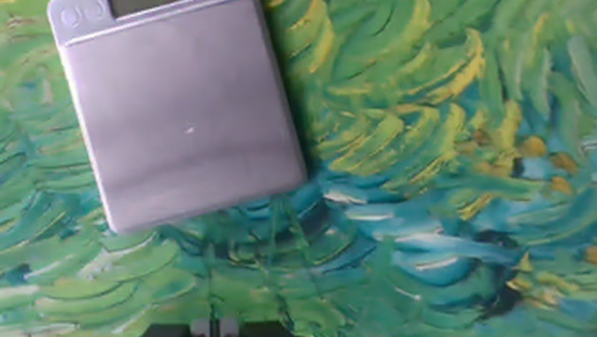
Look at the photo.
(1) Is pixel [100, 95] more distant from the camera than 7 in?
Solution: yes
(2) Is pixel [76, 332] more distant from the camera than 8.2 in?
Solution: yes
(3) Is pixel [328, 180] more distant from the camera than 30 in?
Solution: no
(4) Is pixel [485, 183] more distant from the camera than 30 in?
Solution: no
